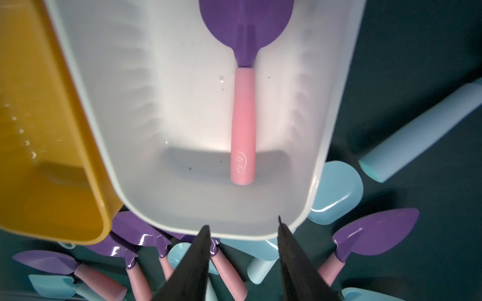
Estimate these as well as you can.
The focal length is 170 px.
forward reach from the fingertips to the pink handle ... 0.08 meters
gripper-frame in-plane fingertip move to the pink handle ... right: 0.00 meters and up: 0.03 meters
